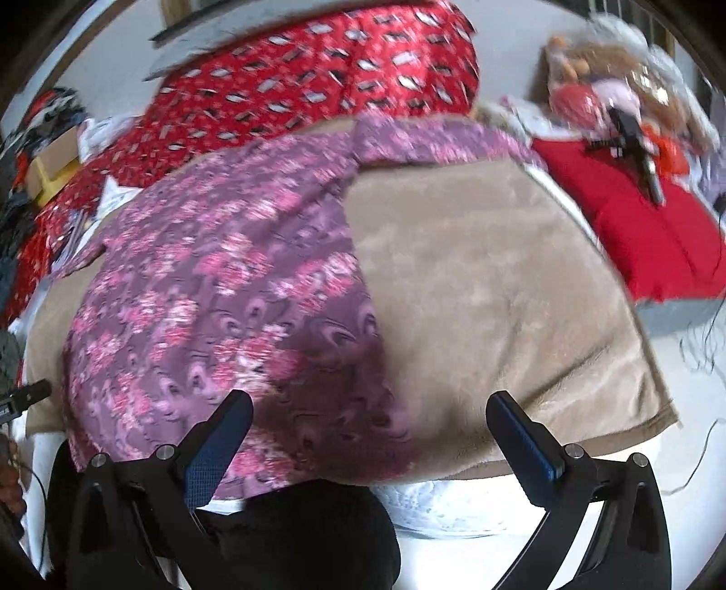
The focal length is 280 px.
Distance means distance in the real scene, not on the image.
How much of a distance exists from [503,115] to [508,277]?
650 millimetres

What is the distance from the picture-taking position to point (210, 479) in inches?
2.60

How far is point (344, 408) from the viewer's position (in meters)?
0.153

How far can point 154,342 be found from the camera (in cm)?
18.6

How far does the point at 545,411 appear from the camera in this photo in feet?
0.431

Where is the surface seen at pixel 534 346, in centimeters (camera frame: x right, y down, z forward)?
(10.8, 2.4, 15.6)

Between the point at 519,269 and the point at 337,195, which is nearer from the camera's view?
the point at 519,269

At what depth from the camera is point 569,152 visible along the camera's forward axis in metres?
0.374

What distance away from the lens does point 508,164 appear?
279mm

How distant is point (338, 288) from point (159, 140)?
27.39 inches

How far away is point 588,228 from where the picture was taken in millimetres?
214

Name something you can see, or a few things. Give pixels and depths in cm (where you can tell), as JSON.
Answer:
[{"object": "beige blanket", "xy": [490, 295], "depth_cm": 18.3}, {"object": "red cushion", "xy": [654, 231]}, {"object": "red patterned quilt", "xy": [317, 77], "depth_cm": 40.7}]

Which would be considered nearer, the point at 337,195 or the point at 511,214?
the point at 511,214

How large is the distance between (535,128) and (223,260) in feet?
2.197

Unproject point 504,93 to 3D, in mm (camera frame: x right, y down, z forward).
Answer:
(439, -692, 605)

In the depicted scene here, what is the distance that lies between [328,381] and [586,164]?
563 millimetres

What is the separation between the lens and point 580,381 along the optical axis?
135mm

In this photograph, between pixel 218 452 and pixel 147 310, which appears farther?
pixel 147 310
